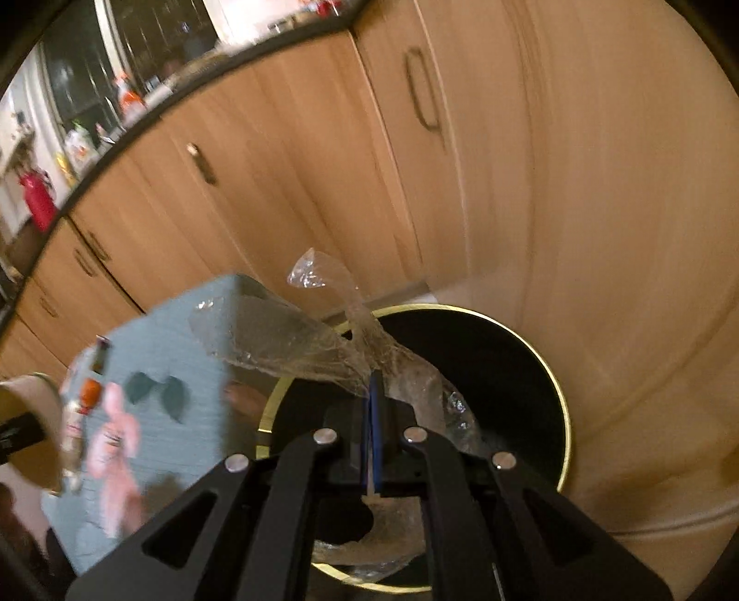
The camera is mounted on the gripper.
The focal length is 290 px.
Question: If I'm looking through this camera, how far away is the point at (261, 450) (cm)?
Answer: Maybe 20.7 centimetres.

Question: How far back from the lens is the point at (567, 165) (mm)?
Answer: 114 millimetres or so.

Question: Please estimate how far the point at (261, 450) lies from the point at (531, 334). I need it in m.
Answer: 0.265 metres or so.

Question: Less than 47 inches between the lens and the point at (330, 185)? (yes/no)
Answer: yes

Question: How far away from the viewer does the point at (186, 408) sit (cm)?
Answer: That's 21.9 centimetres.

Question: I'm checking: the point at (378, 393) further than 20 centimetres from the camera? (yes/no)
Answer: no

